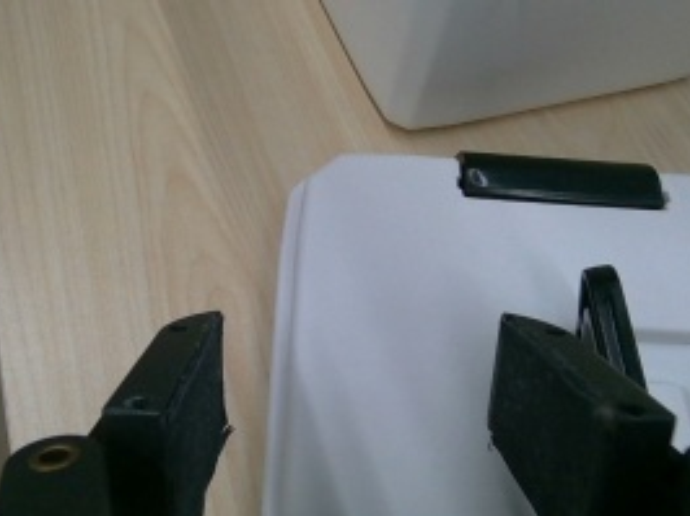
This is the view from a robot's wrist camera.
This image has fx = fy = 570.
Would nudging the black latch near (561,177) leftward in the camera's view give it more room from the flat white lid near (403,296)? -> no
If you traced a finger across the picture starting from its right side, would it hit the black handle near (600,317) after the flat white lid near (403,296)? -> no
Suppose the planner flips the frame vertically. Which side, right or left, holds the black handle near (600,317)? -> right
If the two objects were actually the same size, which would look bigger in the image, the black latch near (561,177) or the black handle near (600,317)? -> the black handle
